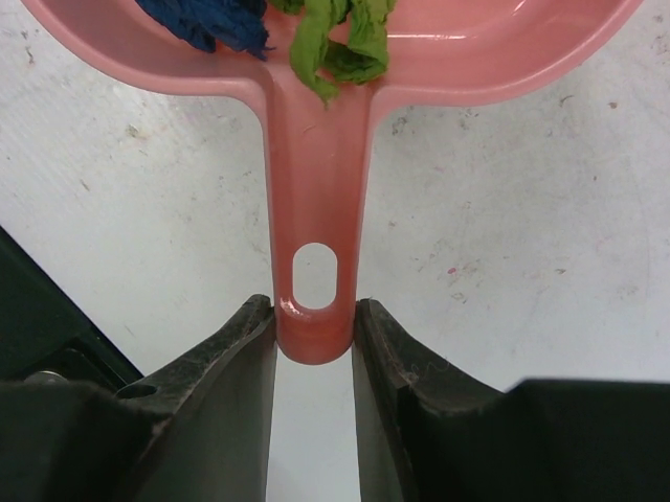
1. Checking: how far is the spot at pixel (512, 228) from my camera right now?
~286 mm
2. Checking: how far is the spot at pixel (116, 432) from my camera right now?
~38 mm
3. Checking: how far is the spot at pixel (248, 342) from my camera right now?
~99 mm
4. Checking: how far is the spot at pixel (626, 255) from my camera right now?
~303 mm
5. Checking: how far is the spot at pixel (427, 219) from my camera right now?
~277 mm
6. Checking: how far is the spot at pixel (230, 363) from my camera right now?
~87 mm
